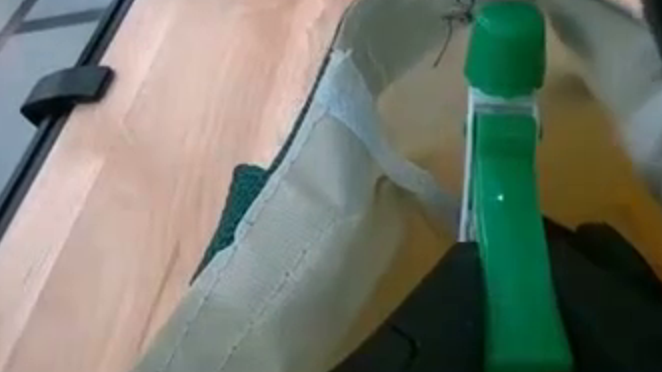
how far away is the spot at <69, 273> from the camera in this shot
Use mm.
340 millimetres
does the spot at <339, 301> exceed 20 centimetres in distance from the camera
Nope
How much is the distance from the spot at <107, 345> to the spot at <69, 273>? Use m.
0.053 metres
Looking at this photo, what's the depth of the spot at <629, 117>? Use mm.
118 millimetres
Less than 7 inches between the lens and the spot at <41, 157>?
Nope
